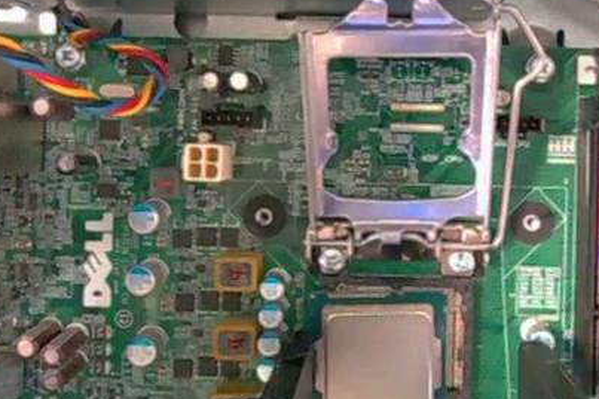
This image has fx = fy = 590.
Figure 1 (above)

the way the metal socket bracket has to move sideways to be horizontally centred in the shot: left.
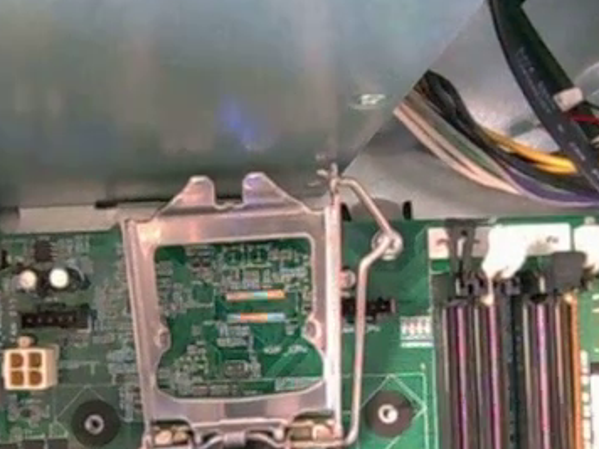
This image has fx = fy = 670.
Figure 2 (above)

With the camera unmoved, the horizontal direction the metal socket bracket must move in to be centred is right.
